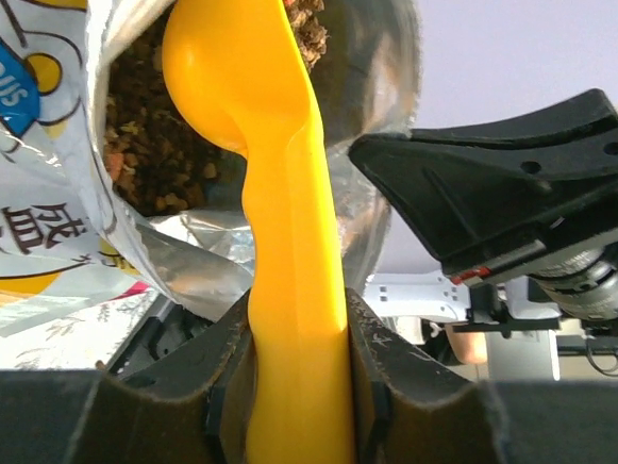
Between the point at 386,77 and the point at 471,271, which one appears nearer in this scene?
the point at 386,77

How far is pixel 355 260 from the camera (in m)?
0.217

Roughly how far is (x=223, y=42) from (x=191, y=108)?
22mm

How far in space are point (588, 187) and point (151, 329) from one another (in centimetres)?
38.3

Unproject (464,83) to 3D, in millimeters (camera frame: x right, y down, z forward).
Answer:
(212, -202, 624)

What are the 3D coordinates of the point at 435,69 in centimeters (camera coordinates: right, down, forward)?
(17.2, -22.0, 62.3)

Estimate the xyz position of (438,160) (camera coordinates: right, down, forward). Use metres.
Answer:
(0.059, -0.032, 0.208)

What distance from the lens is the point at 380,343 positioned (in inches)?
3.74

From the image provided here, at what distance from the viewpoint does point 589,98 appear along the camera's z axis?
213mm

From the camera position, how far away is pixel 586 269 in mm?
245

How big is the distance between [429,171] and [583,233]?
0.252 feet

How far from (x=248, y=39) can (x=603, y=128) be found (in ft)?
0.553

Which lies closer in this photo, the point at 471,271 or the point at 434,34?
the point at 471,271

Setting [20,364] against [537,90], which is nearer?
[20,364]

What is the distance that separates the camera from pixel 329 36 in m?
0.214

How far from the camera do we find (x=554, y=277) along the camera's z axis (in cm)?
25.6

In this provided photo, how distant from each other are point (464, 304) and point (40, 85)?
506mm

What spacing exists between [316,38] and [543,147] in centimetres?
11.5

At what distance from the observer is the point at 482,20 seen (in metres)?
0.579

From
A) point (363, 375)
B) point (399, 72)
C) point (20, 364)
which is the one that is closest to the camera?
point (363, 375)

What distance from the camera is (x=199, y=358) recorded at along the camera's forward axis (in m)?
0.086

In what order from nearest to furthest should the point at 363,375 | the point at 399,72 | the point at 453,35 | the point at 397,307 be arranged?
the point at 363,375
the point at 399,72
the point at 397,307
the point at 453,35

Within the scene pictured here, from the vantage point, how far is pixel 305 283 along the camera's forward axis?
0.106 m
